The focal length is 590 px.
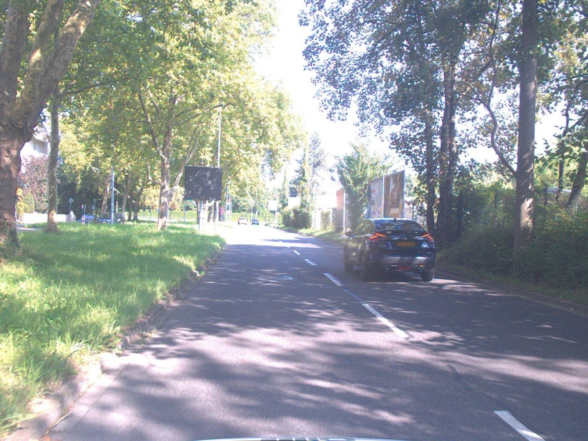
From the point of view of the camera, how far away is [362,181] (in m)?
35.6

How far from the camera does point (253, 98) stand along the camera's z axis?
31047mm

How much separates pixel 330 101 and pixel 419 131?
12.2ft

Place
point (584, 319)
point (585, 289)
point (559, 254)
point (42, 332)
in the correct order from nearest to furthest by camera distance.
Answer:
point (42, 332)
point (584, 319)
point (585, 289)
point (559, 254)

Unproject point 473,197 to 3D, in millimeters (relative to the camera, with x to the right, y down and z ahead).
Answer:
(5710, -696, 19097)

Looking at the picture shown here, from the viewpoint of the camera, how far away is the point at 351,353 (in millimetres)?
6640

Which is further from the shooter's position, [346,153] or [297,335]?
[346,153]

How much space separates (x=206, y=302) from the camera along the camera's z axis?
1051 cm

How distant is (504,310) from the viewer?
32.8ft

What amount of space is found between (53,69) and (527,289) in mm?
11050

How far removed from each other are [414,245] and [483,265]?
3.43 meters

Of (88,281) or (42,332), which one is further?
(88,281)

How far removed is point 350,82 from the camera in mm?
23255

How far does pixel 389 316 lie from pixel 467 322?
1.17 m

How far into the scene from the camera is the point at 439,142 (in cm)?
1981

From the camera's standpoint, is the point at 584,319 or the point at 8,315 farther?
the point at 584,319

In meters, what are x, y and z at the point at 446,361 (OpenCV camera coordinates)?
(1.62, 1.43, 6.38)

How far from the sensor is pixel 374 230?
1400 centimetres

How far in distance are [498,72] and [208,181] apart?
25171mm

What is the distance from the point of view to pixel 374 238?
45.5 ft

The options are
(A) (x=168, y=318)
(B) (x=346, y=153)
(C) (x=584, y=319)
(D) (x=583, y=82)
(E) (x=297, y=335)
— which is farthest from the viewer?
(B) (x=346, y=153)

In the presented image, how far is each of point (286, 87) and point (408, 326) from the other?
27421 millimetres

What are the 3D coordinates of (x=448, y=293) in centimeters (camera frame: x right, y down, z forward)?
(315, 142, 1219)
